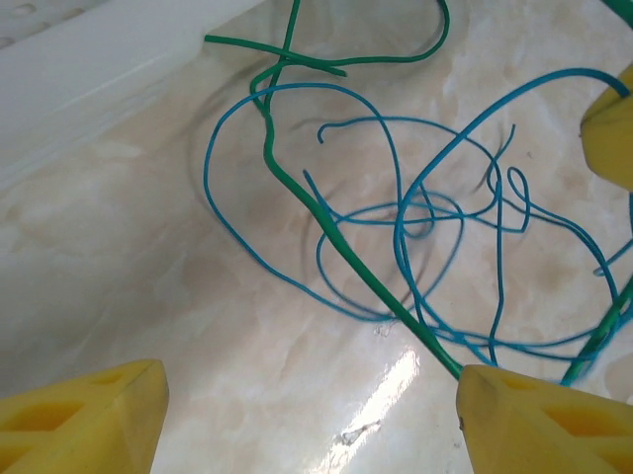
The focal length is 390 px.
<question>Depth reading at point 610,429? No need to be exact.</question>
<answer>Close to 7 centimeters.</answer>
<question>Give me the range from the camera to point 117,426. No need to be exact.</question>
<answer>It's about 7 centimeters away.</answer>
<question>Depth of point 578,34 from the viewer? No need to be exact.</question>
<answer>About 29 centimeters from the camera.</answer>
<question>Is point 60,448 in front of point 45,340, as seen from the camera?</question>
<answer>yes</answer>
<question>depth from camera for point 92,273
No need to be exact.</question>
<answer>I'd estimate 16 centimeters.</answer>
